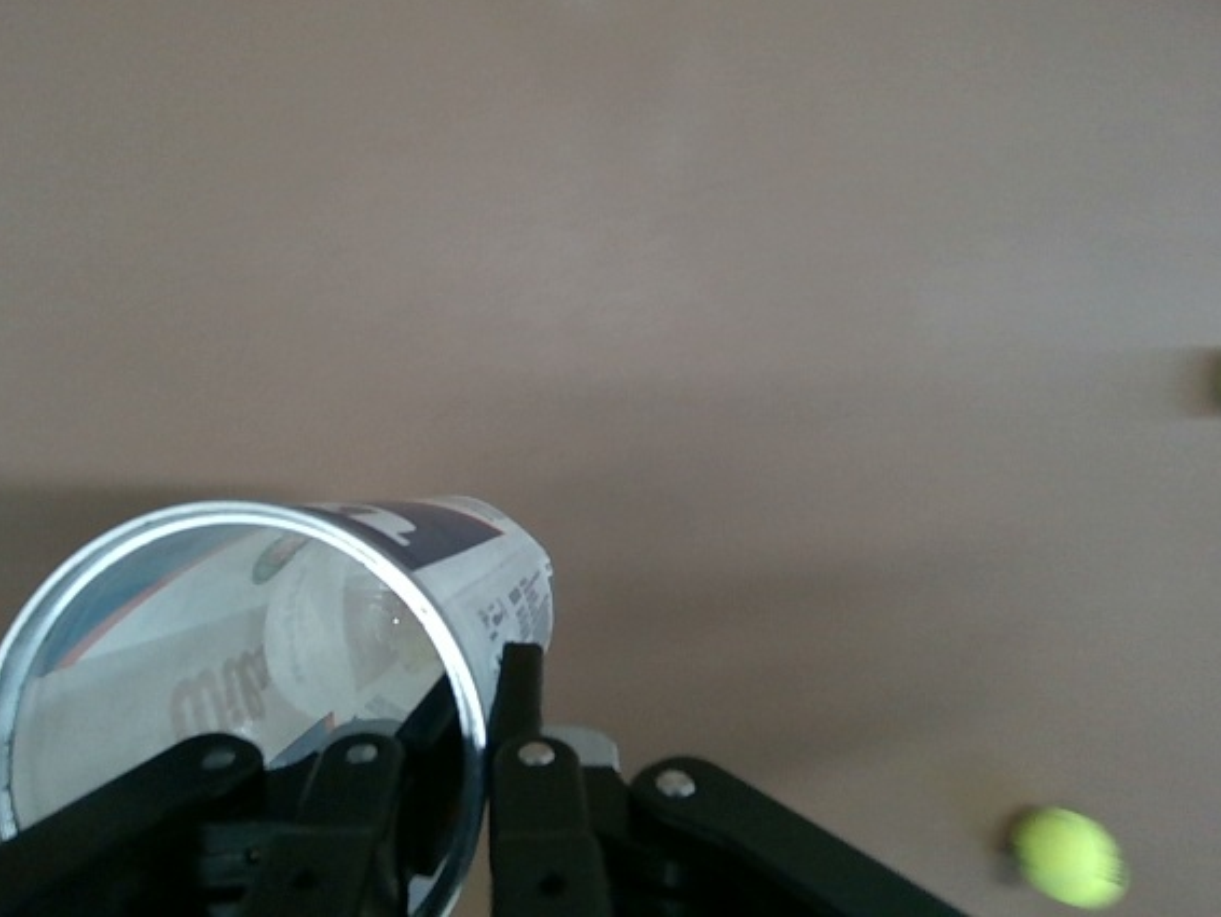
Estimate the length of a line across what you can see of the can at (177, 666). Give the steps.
Physical span ≈ 8.4 cm
Endpoints: (4, 641), (486, 712)
Span in pixels = √((486 − 4)² + (712 − 641)²) = 487 px
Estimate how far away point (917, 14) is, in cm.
57.1
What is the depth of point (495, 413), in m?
0.470
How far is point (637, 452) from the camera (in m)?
0.510
